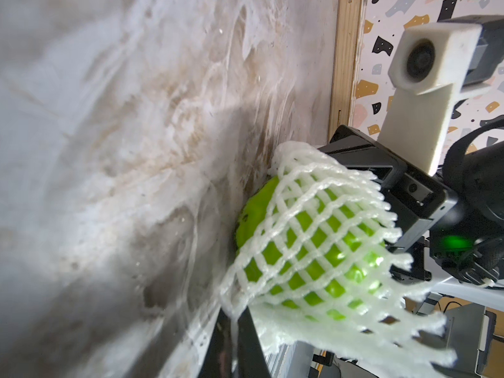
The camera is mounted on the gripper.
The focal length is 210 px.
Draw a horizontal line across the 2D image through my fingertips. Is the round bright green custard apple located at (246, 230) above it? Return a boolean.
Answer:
true
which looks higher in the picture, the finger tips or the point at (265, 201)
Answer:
the point at (265, 201)
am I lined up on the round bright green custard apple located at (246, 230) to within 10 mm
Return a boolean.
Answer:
false
